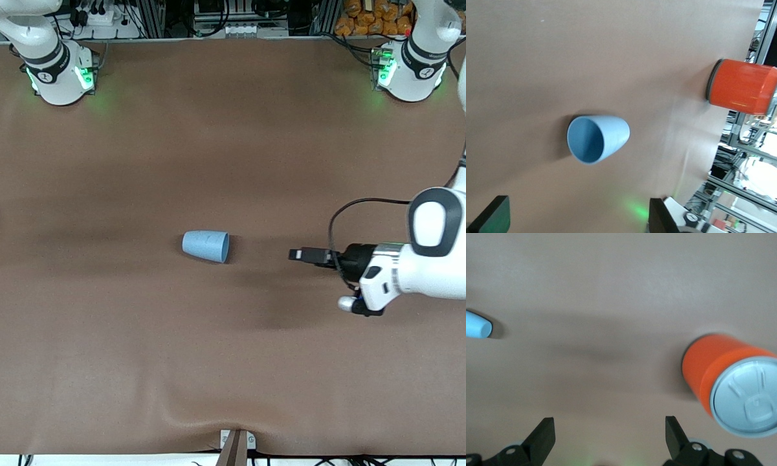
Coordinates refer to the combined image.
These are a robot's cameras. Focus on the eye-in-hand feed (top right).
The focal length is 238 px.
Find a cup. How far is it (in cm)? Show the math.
Pixel: (597, 138)
Opposite edges: (566, 139), (627, 139)
Apparent size = 627 − 566 = 61 px
True size ≈ 11.1 cm
Distance = focal length × true size / apparent size = 238 × 11.1 / 61 = 43.3 cm
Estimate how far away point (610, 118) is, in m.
0.404
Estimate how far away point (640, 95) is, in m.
0.539
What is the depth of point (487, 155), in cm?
30.4
